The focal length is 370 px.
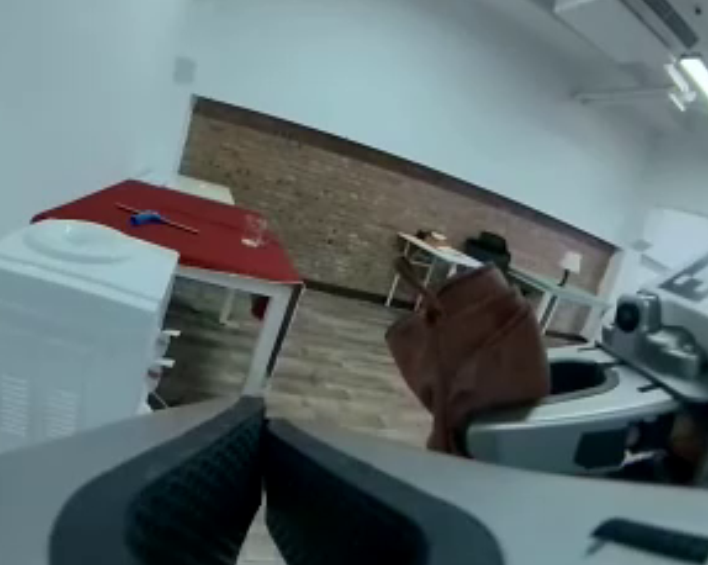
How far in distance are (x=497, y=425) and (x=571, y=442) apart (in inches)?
1.32

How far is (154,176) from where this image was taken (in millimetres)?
2148

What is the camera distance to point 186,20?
205.7 centimetres

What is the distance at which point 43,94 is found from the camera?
23.88 inches

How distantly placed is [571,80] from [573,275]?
2.215m

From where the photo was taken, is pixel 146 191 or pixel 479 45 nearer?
pixel 146 191

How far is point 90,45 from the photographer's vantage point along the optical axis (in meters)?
0.766

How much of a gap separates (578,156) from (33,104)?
4.649 meters

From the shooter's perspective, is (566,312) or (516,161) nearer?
(516,161)

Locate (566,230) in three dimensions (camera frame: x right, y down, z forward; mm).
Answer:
(2452, -541, 4172)

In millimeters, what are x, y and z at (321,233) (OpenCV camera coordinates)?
(-273, -433, 3255)

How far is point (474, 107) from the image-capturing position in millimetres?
3206

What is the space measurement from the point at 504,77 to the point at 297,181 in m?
2.207

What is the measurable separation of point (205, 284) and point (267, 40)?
1.919 meters

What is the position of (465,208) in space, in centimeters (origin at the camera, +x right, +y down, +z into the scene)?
(109.1, -69.9, 362.6)

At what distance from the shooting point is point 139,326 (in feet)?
1.438

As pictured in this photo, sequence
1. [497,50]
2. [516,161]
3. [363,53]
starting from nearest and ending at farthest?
1. [363,53]
2. [497,50]
3. [516,161]

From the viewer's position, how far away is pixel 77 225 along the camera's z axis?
0.511 metres

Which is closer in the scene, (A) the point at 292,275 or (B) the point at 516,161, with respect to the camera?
(A) the point at 292,275

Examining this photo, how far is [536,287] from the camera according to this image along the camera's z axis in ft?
11.753

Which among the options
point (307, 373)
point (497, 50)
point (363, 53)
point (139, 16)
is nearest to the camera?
point (139, 16)

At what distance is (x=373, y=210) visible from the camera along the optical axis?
3335mm

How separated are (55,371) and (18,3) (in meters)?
0.681
